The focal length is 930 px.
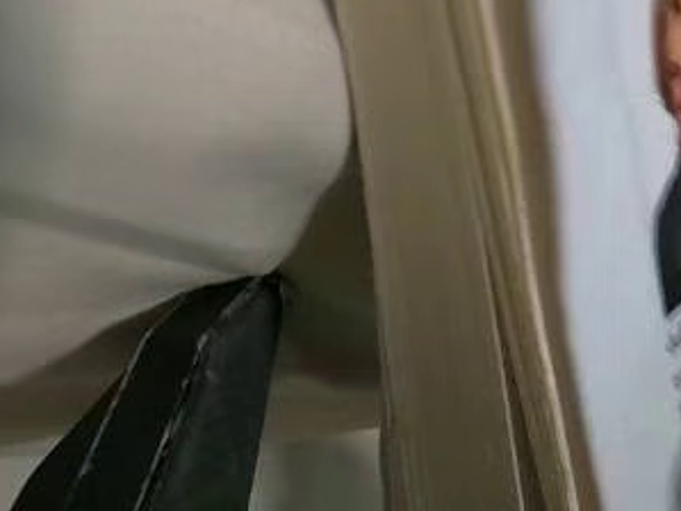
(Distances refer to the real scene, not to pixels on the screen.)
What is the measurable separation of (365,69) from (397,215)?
13 millimetres

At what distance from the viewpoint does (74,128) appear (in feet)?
0.25

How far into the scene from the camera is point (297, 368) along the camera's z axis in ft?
0.39

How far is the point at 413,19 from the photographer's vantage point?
7.7cm

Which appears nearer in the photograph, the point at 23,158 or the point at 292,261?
the point at 23,158

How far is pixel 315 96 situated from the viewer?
0.277ft

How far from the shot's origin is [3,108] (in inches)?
2.88

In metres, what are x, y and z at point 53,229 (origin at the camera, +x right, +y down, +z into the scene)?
(-0.024, -0.002, 0.084)

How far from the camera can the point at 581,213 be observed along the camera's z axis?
0.260 ft

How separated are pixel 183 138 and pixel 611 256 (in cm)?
3.9

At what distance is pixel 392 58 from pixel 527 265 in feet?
0.07

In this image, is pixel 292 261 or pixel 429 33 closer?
pixel 429 33

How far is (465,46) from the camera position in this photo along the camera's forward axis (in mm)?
75

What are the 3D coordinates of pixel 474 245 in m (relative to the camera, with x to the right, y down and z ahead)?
(0.012, -0.001, 0.080)

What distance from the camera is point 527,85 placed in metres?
0.07

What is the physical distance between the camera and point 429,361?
0.286 ft

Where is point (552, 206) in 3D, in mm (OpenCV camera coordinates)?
(18, -4, 77)

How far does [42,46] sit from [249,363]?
0.04 metres
